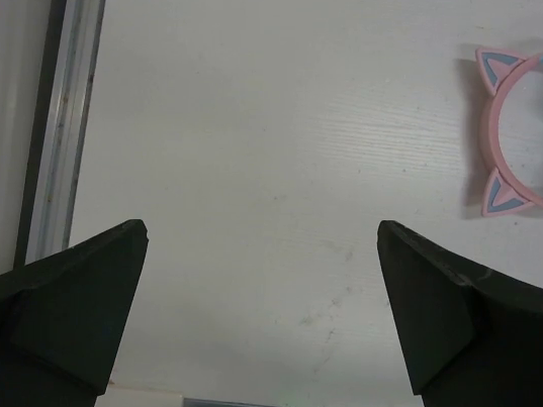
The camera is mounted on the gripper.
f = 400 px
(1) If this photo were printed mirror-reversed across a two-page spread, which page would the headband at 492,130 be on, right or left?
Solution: left
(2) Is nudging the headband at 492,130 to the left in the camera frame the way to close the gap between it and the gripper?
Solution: yes
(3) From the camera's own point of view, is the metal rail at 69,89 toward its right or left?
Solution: left
